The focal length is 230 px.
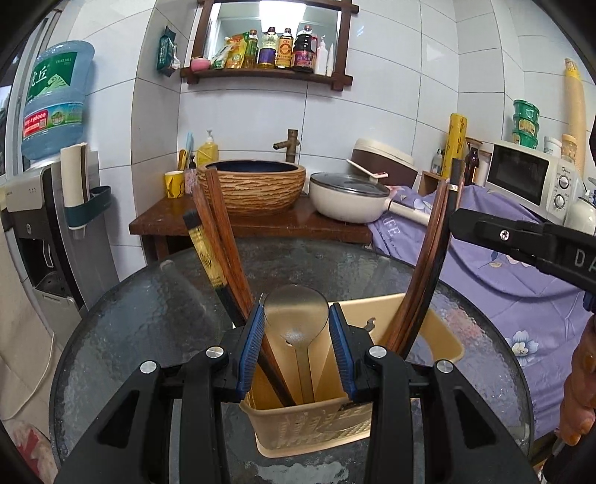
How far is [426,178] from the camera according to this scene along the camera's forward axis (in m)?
1.073

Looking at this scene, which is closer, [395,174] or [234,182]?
[234,182]

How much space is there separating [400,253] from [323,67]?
32.19 inches

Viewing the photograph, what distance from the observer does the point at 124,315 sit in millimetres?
283

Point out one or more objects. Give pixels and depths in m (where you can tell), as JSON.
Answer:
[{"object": "round glass worktop", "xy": [149, 317]}, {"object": "beige utensil caddy", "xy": [320, 424], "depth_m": 0.106}, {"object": "metal spoon", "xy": [296, 317], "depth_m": 0.123}]

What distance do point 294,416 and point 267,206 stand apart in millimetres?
639

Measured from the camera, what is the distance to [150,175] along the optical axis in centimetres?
69.5

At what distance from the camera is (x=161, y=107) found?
64.6cm

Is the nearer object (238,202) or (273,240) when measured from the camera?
(273,240)

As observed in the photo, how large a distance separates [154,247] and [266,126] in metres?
0.699

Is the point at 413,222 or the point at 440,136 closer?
the point at 413,222

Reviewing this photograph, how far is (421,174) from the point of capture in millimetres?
1092

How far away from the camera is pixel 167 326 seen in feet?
0.950

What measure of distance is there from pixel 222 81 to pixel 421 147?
3.479 feet

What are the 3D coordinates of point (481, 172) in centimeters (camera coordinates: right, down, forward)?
(83.3, -35.6, 74.4)

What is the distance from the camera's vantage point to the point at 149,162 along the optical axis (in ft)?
2.203

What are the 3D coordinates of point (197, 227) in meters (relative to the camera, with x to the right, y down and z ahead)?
(-0.047, -0.011, 0.100)

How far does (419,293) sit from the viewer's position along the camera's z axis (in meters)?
0.152
